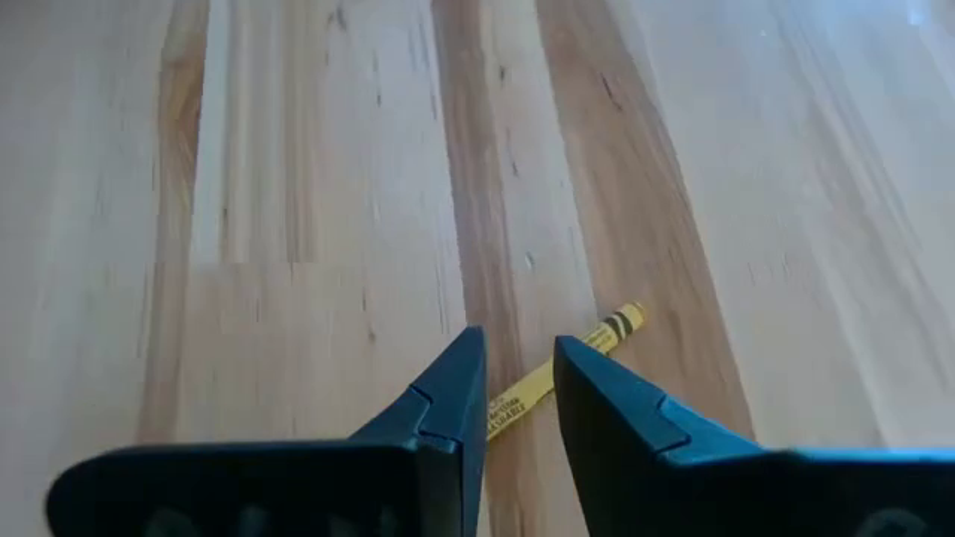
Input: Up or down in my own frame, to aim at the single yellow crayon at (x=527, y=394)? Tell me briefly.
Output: Down, in the image.
